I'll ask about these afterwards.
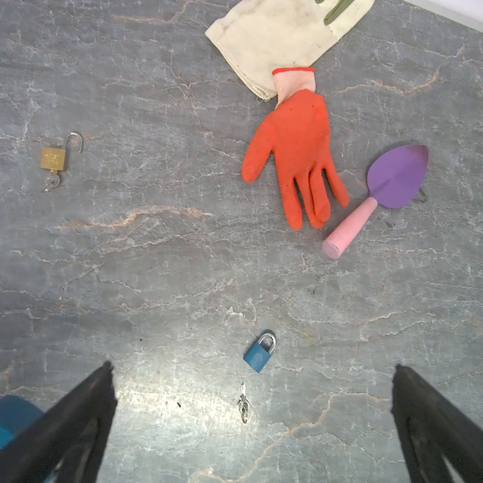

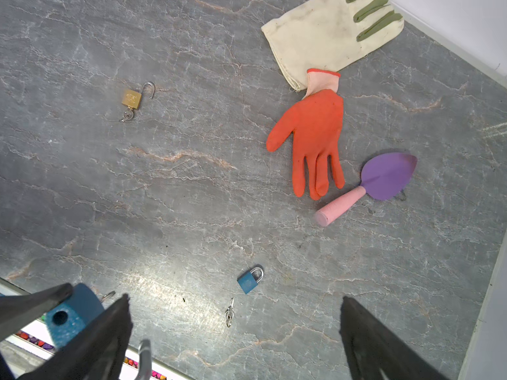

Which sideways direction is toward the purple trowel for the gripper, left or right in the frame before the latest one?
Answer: right
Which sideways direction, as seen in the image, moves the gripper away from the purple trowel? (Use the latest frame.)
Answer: left
